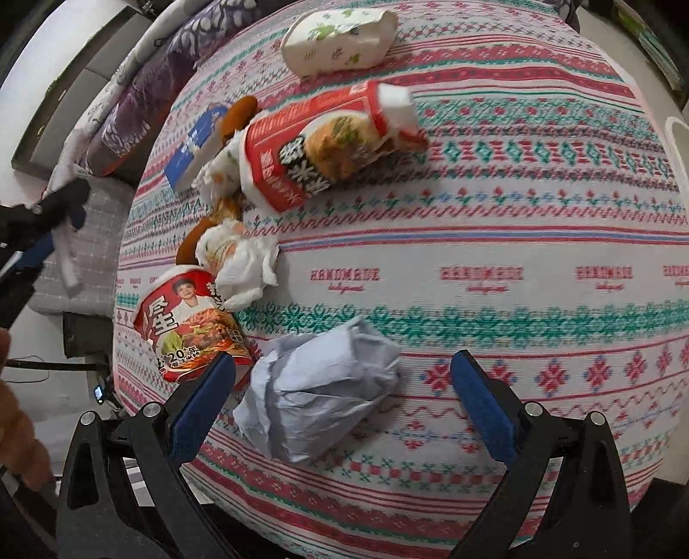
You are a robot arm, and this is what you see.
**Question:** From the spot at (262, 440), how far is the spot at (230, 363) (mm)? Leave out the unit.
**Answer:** 39

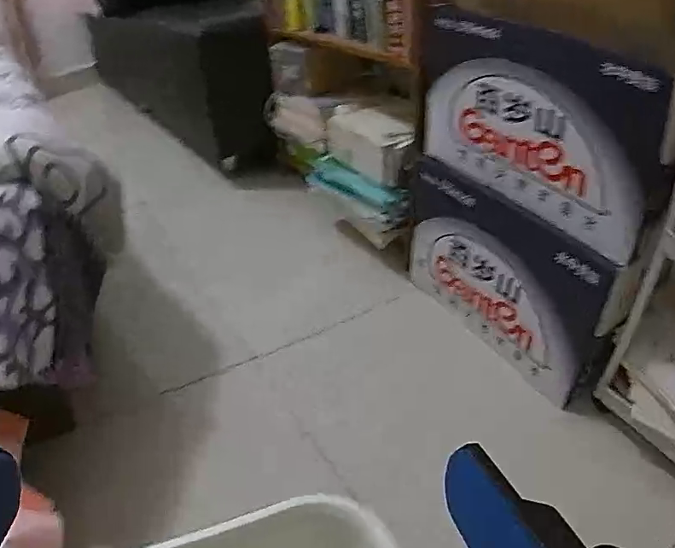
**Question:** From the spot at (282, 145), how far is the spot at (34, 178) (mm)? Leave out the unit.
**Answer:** 776

